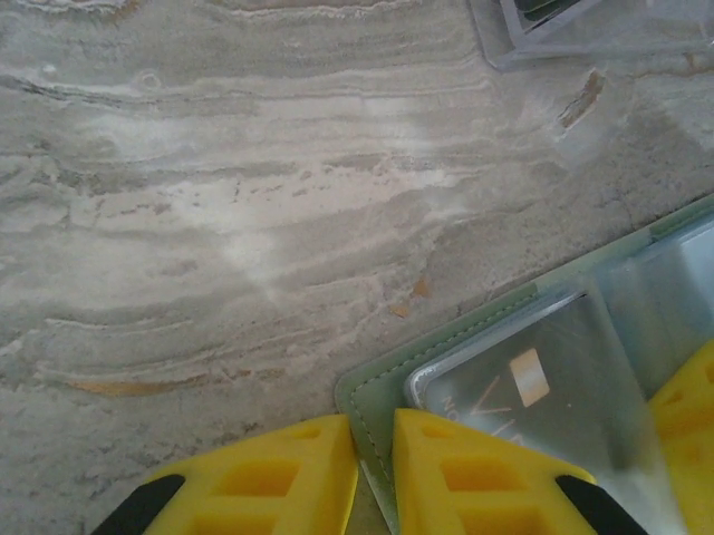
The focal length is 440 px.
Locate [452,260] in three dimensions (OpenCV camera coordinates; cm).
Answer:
(2.2, -0.2, 10.7)

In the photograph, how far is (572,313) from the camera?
0.367ft

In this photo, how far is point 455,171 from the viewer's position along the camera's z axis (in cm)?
11.0

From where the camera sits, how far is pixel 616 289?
0.389 ft

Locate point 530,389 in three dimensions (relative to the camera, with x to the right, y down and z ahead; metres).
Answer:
(0.040, 0.029, 0.103)

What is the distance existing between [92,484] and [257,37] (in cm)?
9.5

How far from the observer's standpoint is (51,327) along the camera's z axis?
0.255 ft

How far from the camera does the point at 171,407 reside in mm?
83

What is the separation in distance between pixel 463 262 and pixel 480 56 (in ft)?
0.184

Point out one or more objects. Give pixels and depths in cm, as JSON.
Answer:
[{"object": "table", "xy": [223, 223], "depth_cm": 8.9}, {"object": "holder", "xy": [366, 392], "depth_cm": 9.6}]

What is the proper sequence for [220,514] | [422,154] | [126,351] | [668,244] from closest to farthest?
1. [220,514]
2. [126,351]
3. [422,154]
4. [668,244]

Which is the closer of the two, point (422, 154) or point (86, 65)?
point (86, 65)

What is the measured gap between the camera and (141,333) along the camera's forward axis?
82 millimetres

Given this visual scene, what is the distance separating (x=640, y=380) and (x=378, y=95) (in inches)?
4.01

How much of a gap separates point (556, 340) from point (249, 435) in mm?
76

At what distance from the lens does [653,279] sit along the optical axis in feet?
0.404

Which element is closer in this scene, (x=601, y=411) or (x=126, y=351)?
(x=126, y=351)

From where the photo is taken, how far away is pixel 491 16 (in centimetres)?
11.9
